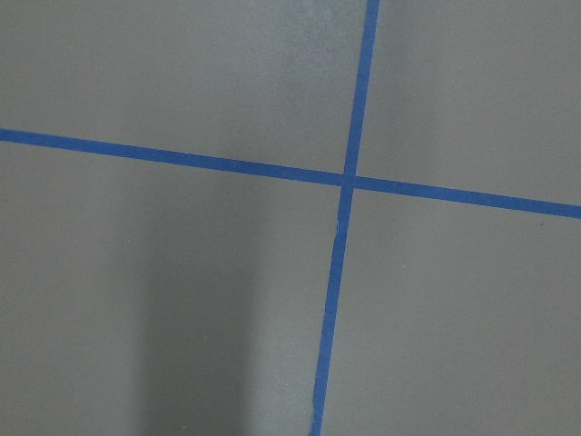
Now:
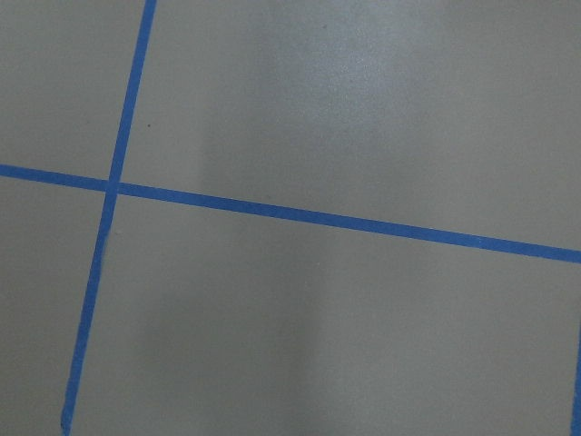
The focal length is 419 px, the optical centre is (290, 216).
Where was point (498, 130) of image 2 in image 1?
[262, 52]
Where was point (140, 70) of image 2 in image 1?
out of view
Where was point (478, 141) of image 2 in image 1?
[241, 63]
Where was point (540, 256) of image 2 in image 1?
[299, 180]
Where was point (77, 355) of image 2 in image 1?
out of view
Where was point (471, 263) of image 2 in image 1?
[231, 188]
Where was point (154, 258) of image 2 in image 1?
out of view
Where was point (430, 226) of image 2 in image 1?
[190, 151]
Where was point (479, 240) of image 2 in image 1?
[239, 164]
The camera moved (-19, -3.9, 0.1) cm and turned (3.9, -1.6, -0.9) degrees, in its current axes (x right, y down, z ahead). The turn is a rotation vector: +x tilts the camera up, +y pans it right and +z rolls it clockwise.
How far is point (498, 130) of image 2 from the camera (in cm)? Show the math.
Match in image 1: (262, 52)
Lens distortion: small
Corrected for the turn = (262, 52) rotated by (-3.9, 1.6, 0.9) degrees = (277, 84)
Parallax in x = 277 - 498 = -221 px
Pixels from centre = 277 - 290 = -13 px
Depth = (focal length * move right - pixels from centre * move ahead) / parallax = (419 * (-19) - (-13) * 0.1) / (-221) = (-7961 - (-1.3)) / (-221) = -7959.7 / (-221) = 36.0 cm
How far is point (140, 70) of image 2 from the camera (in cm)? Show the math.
Match in image 1: out of view, so can't triangulate
Estimated depth ~ 36.9 cm
